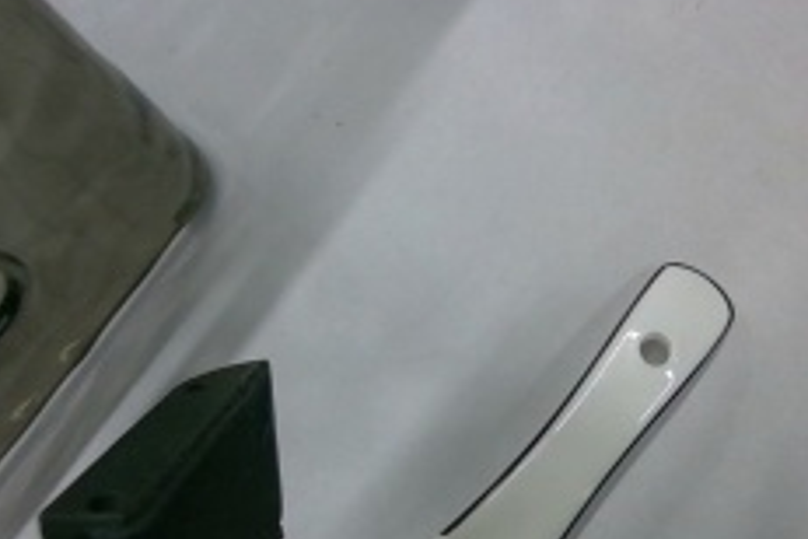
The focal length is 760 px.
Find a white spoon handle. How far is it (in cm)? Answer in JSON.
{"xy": [519, 519], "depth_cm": 14.1}
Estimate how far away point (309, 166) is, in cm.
15.6
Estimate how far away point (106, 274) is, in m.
0.139
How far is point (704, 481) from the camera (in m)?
0.147
